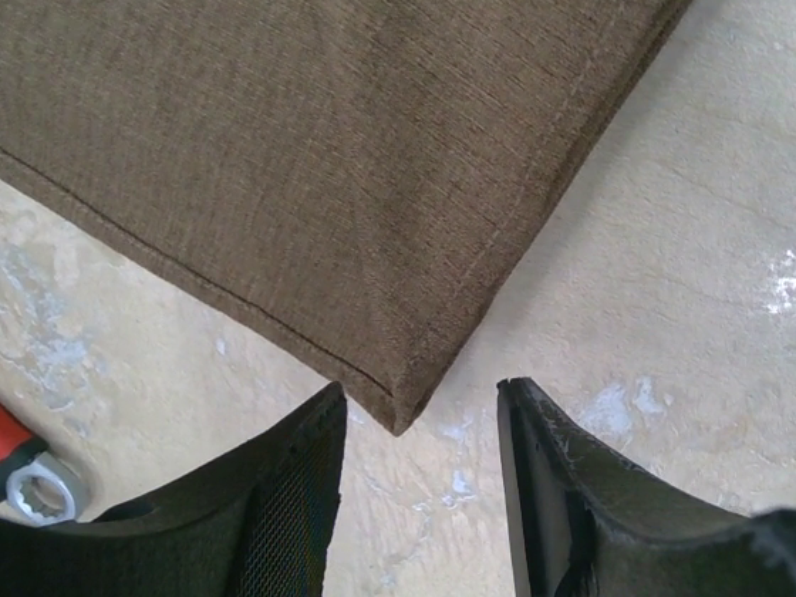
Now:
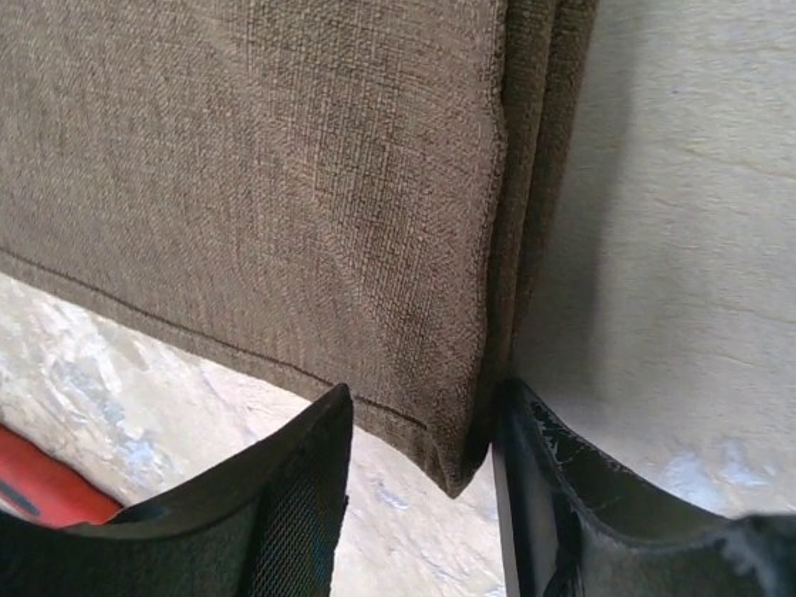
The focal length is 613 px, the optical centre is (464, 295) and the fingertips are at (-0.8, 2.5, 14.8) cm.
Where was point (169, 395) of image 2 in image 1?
[138, 294]
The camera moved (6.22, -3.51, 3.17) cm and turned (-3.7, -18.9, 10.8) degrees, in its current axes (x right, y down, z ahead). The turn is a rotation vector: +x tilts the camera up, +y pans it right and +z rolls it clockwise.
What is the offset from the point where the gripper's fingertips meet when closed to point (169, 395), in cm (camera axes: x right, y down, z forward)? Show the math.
In image 1: (138, 294)
Lens distortion: small
With the camera's turn undone = (138, 294) rotated by (3.7, 18.9, -10.8) degrees = (366, 293)
Disparity in x = 366 - 169 = 197 px
Pixels from centre = 366 - 464 = -98 px
Depth = (focal length × move right - pixels from centre × move ahead) / disparity = (613 × 6.22 - (-98) × 3.17) / 197 = (3812.86 - (-310.66)) / 197 = 4123.52 / 197 = 20.9 cm
Right of the camera = (x - centre x) × depth / focal length = (169 - 464) × 20.9 / 613 = -10.1 cm
Down from the camera = (y - centre y) × depth / focal length = (395 - 295) × 20.9 / 613 = 3.4 cm
Offset = (right, down, depth) - fingertips = (-10.1, 3.4, 20.9) - (-0.8, 2.5, 14.8) = (-9.3, 0.9, 6.1) cm
Between the fingers? no
